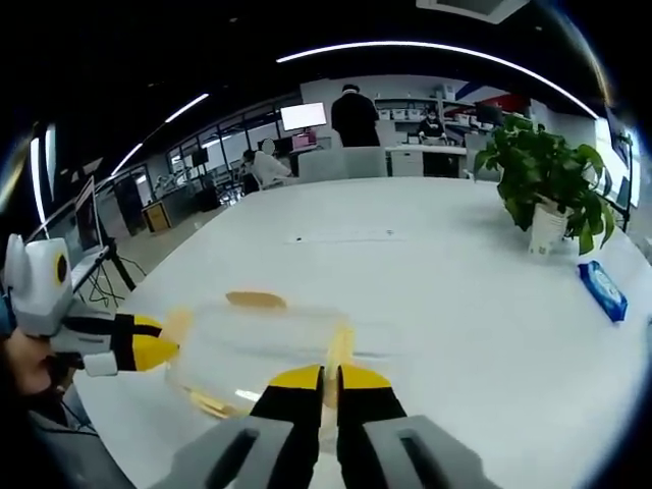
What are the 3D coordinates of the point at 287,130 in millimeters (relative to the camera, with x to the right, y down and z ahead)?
(-478, -1579, 2198)

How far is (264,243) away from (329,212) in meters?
0.22

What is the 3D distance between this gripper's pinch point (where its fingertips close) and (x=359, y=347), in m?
0.12

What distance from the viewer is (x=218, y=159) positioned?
4010 mm

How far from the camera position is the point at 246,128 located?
3.72 meters

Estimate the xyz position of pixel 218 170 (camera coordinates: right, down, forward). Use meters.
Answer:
(-2.445, -2.049, 4.037)

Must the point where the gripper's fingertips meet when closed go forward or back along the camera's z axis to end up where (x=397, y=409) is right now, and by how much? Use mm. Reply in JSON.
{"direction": "back", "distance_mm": 64}

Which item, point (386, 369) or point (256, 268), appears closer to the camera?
point (386, 369)

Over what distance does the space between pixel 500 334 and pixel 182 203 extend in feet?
15.71

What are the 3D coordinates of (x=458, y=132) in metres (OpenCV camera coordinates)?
(2.451, -2.406, 2.886)

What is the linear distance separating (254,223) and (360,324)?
0.53 m

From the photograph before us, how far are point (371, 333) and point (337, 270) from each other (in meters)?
0.15

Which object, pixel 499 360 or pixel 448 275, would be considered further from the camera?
pixel 448 275

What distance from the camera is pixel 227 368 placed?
0.653 feet

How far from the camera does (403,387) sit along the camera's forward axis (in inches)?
7.22

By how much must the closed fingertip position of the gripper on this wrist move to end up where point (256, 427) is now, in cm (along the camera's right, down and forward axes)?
(-3.5, -0.1, -7.6)

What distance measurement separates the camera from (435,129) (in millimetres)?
2596

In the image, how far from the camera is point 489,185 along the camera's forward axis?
28.92 inches

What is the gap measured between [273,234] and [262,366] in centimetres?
40.3

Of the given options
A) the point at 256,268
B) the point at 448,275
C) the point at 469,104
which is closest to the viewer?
the point at 448,275

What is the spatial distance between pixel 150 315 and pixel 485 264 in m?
0.68

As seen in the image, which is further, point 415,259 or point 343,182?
point 343,182

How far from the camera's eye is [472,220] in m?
0.46

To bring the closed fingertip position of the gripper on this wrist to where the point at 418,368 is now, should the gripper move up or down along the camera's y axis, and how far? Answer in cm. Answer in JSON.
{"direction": "down", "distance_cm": 6.1}

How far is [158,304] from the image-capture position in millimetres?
364

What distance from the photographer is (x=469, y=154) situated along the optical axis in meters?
1.24

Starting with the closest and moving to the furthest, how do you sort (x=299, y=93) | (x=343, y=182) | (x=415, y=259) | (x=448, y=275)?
(x=448, y=275), (x=415, y=259), (x=343, y=182), (x=299, y=93)
